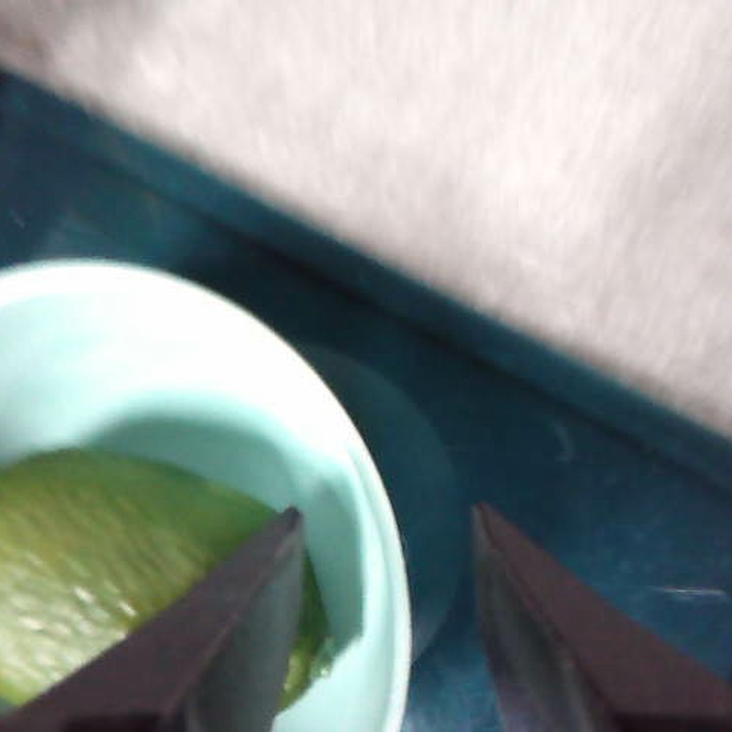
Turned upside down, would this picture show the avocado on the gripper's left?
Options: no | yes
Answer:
no
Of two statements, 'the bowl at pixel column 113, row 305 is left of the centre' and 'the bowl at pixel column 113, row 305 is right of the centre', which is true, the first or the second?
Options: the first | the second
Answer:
the first
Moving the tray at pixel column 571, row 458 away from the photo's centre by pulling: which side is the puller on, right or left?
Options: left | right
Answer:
right
